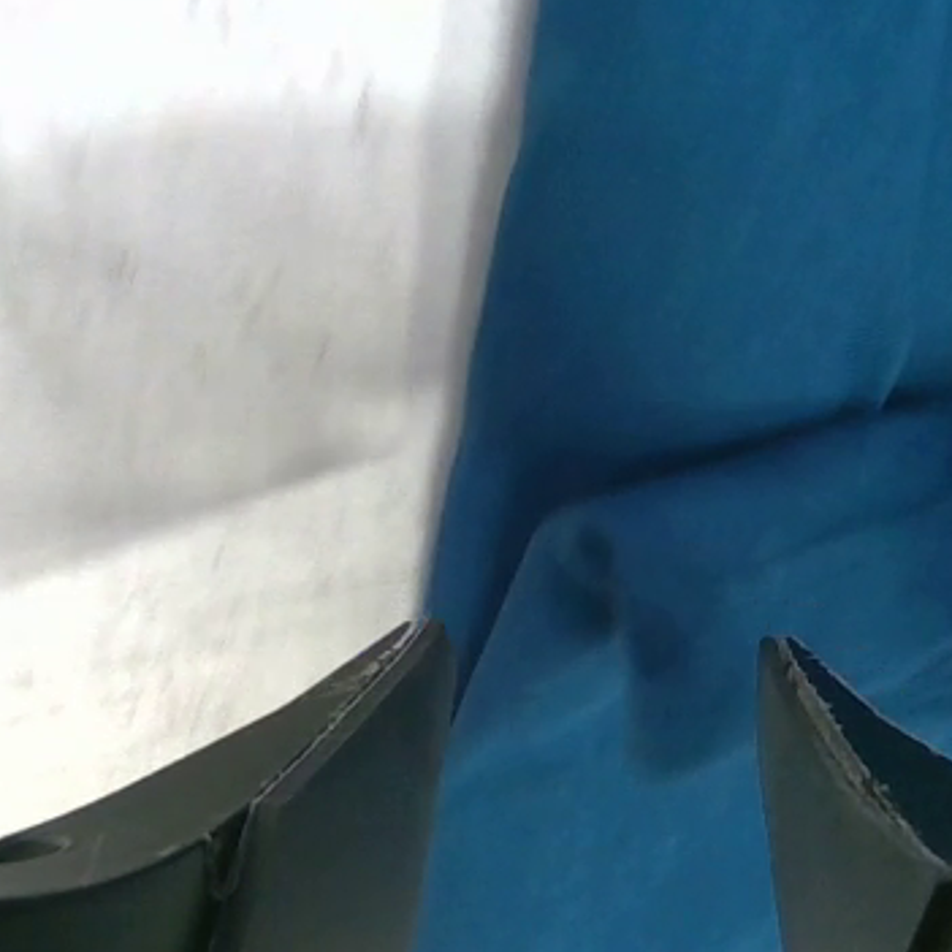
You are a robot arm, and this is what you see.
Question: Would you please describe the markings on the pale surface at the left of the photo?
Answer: Faint, thin grey streaks

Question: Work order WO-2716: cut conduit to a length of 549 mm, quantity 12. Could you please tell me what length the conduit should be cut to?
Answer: 549 mm

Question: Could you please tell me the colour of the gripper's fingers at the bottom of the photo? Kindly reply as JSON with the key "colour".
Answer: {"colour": "dark grey"}

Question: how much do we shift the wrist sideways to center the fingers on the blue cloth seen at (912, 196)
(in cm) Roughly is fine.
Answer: Right by 5 cm

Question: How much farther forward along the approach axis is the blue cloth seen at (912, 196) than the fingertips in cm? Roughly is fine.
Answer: 9 cm

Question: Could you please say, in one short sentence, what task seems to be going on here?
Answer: The gripper seems to be about to handle or fold some fabric.

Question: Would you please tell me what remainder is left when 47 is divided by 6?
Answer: 5

